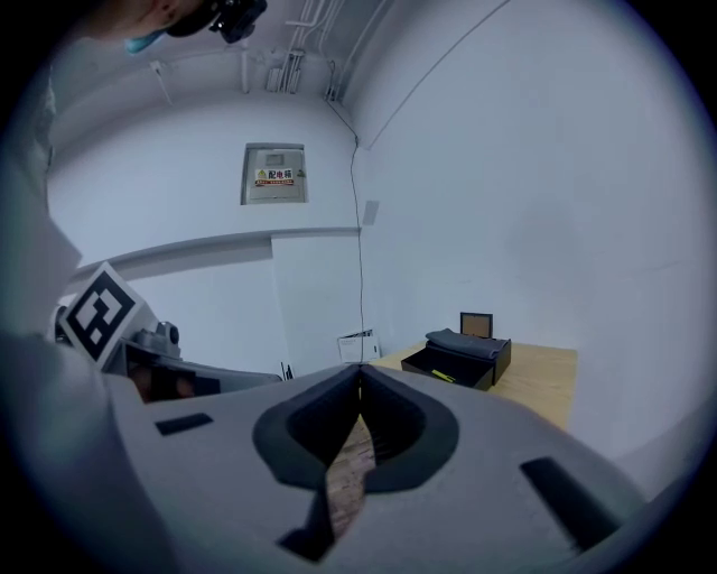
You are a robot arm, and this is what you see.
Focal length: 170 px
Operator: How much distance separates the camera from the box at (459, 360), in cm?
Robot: About 43.1 cm.
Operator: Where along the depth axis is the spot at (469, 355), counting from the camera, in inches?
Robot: About 15.7 in.
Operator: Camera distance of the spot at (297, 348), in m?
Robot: About 1.051 m.
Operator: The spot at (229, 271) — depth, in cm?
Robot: About 97.1 cm.
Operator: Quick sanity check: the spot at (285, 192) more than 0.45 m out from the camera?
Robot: Yes.
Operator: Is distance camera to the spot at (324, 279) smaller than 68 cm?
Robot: No.
